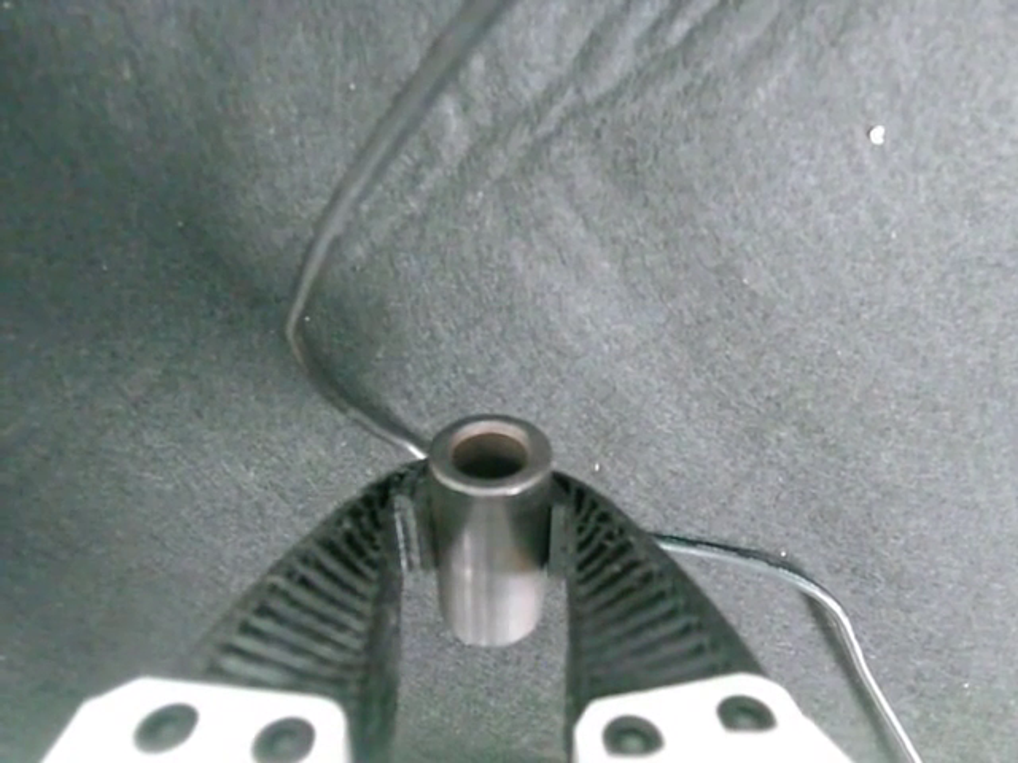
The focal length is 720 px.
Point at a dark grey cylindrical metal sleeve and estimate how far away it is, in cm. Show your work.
Location: (489, 461)
Edge pixels: (433, 530), (549, 530)
Size in pixels = 549 − 433 = 116 px
Physical size ≈ 2.0 cm
Depth = focal length × physical size / size in pixels = 720 × 2.0 / 116 = 12.4 cm
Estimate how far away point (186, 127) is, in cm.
14.0
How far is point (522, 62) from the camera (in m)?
0.133
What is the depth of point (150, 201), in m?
0.147
